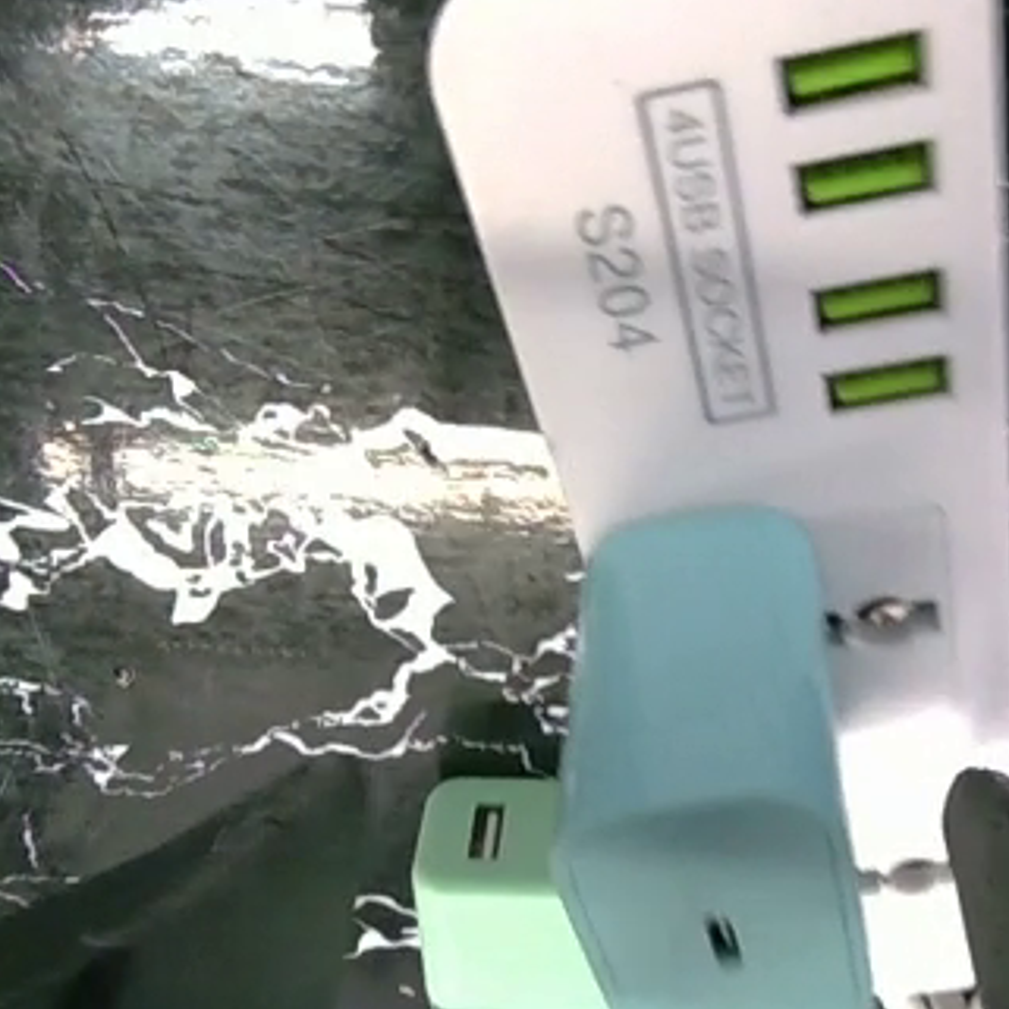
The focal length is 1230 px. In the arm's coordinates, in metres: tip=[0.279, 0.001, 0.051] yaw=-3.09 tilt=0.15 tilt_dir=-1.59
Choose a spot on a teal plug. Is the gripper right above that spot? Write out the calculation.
Teal plug: at (708, 881)
Spot straight below the gripper: (658, 802)
Gap right in the picture ≈ 0.004 m
Gap up in the picture ≈ 0.021 m (measured parallel to the ground, though from here the point appears below the landing spot)
Picture right, in the arm's axes = (cos(yaw), sin(yaw)) = (cos(-3.09), sin(-3.09)) = (-0.999, -0.052)
Picture up, in the arm's axes = (-sin(yaw), cos(yaw)) = (0.052, -0.999)
Move = gap right × picture right + gap up × picture up = 0.004 × (-0.999, -0.052) + 0.021 × (0.052, -0.999) = (-0.003, -0.021) m
New position = tip + move = (0.279, 0.001) + (-0.003, -0.021) = (0.276, -0.020) m
Length of the move = √((-0.003)² + (-0.021)²) = 0.021 m
Lined up (within 0.02 m)? 0.021 ≥ 0.02, so no
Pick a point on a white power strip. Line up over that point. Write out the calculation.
White power strip: at (721, 89)
Spot straight below the gripper: (658, 802)
Gap right in the picture ≈ 0.005 m
Gap up in the picture ≈ 0.079 m
Picture right, in the arm's axes = (cos(yaw), sin(yaw)) = (cos(-3.09), sin(-3.09)) = (-0.999, -0.052)
Picture up, in the arm's axes = (-sin(yaw), cos(yaw)) = (0.052, -0.999)
Move = gap right × picture right + gap up × picture up = 0.005 × (-0.999, -0.052) + 0.079 × (0.052, -0.999) = (-0.001, -0.079) m
New position = tip + move = (0.279, 0.001) + (-0.001, -0.079) = (0.278, -0.078) m
Length of the move = √((-0.001)² + (-0.079)²) = 0.079 m
Already lined up (within 0.02 m)? 0.079 ≥ 0.02, so no
